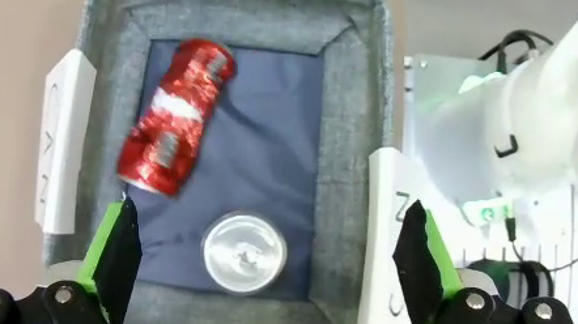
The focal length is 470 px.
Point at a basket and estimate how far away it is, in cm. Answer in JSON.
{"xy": [351, 110], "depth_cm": 38.9}
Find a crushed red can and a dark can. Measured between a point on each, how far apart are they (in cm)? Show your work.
Crushed red can: pixel (174, 115), depth ≈ 37.9 cm
Dark can: pixel (245, 254), depth ≈ 27.8 cm
Gap across the image ≈ 9.8 cm
Depth gap = 37.9 - 27.8 = 10.1 cm
Distance = √(gap across the image² + depth gap²) = √(9.8² + 10.1²) = 14.1 cm
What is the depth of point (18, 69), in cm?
43.1
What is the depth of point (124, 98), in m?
0.406
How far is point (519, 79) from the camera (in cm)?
36.6
